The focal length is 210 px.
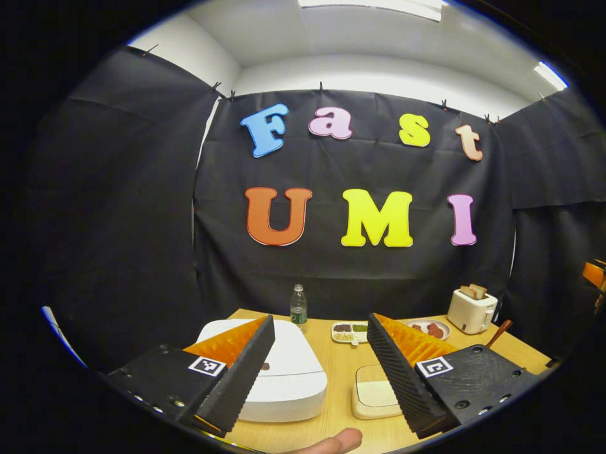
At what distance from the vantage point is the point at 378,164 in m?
0.967

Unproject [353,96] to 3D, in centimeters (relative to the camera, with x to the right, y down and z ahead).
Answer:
(28.4, -94.2, 99.5)

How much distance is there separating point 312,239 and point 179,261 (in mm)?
677

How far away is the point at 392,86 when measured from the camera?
100.2 centimetres

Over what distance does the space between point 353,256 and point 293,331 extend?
0.607 m

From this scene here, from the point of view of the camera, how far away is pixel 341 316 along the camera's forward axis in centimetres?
89.4

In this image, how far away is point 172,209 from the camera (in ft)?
2.688

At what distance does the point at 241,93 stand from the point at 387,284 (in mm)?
1693

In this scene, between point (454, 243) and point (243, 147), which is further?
point (243, 147)

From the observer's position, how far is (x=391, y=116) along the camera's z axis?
95.8cm

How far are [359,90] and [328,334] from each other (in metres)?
1.582

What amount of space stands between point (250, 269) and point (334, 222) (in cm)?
48.9

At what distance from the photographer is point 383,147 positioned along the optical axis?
96.5 cm

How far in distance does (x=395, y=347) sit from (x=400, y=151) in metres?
1.138

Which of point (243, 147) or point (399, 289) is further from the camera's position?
point (243, 147)

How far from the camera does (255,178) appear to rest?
3.386 feet

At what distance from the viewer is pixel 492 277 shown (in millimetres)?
738

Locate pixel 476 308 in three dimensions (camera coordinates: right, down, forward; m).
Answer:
(0.618, 0.343, 0.470)

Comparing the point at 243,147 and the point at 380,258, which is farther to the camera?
the point at 243,147

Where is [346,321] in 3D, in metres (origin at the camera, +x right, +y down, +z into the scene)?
(0.167, 0.446, 0.732)

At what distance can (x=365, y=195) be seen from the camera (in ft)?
3.141
